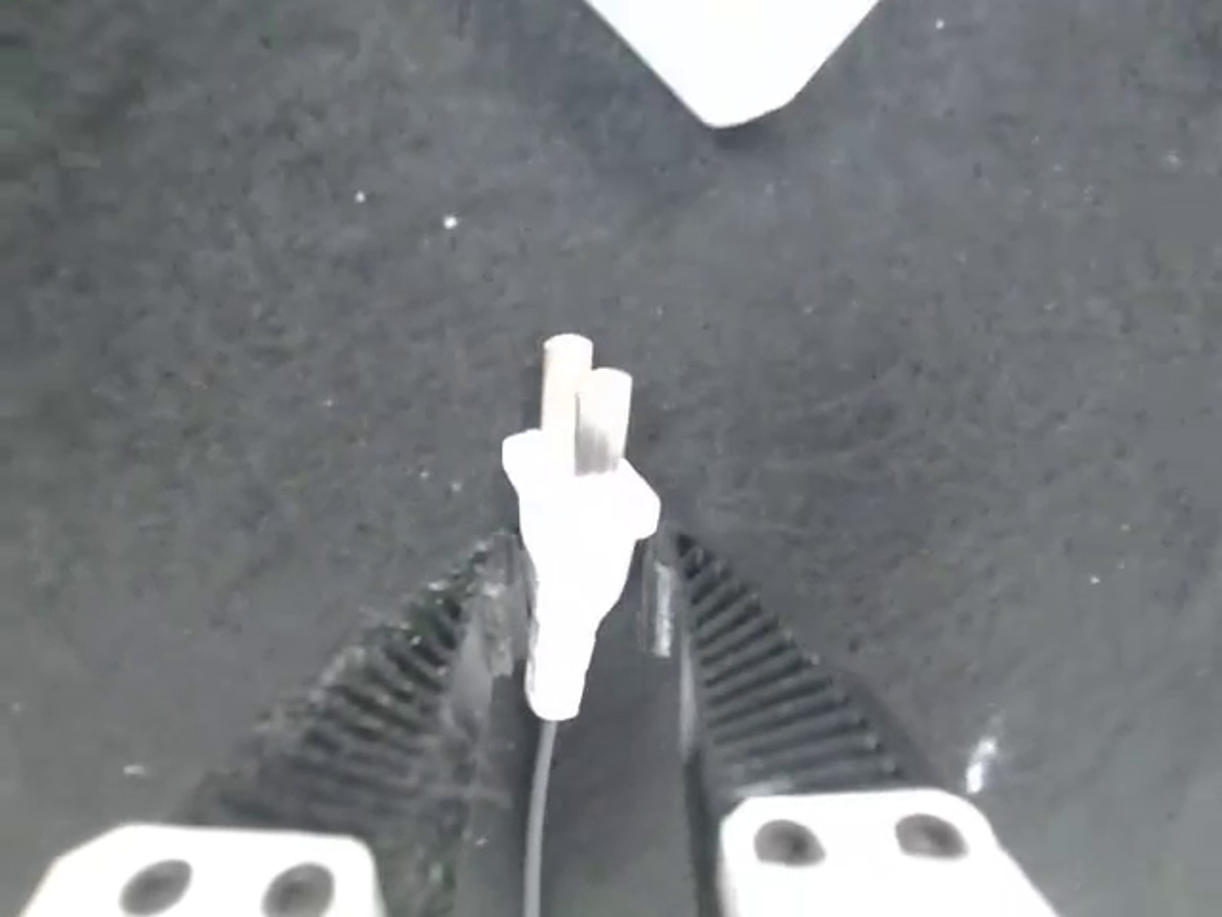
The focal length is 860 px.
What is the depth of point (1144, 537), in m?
0.150
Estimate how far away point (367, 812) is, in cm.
8.1
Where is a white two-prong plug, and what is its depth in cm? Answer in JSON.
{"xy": [587, 507], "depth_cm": 11.2}
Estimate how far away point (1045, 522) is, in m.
0.144
